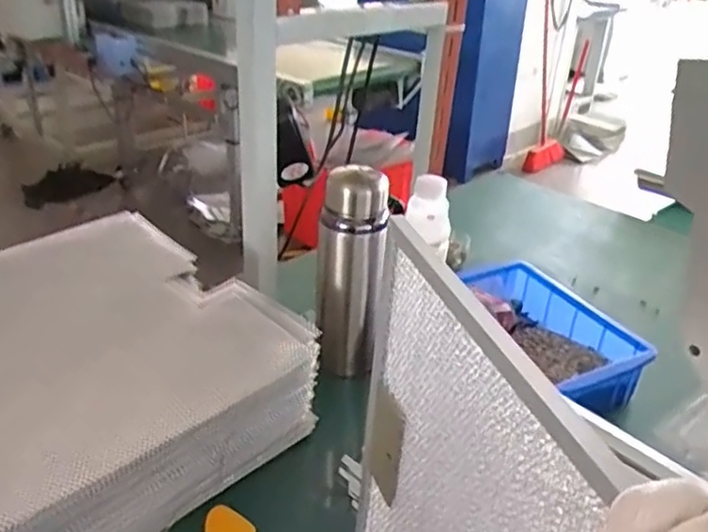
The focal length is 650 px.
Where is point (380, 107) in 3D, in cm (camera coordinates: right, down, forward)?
(10.4, -61.2, 250.7)

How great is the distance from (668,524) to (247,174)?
0.618 m

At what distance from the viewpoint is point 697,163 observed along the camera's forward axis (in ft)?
0.689

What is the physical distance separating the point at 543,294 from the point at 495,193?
1.833 feet

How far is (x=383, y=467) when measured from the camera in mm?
461

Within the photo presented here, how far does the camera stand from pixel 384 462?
1.510ft

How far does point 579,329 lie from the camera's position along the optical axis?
32.49 inches

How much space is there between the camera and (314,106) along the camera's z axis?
7.198 ft

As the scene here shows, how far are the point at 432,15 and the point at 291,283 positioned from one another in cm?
43.5

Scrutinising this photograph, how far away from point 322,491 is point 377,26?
60.6 centimetres

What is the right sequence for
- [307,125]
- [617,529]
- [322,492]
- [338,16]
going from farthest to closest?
[307,125], [322,492], [338,16], [617,529]

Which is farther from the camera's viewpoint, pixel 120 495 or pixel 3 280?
pixel 3 280

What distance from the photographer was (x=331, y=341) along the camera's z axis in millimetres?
779

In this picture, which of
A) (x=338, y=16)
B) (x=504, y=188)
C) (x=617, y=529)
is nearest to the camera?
(x=617, y=529)

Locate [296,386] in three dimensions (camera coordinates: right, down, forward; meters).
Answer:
(-0.055, 0.116, 0.622)

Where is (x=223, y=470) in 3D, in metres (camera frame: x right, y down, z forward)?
(-0.119, 0.187, 0.593)

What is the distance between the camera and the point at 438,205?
2.736 ft

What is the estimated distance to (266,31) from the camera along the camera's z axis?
685 millimetres

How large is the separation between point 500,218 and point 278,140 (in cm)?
71.5

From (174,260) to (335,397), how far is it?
0.265 m

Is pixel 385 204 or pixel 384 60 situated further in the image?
pixel 384 60

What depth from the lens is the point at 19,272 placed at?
683 mm

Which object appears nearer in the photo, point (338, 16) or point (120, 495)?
point (120, 495)
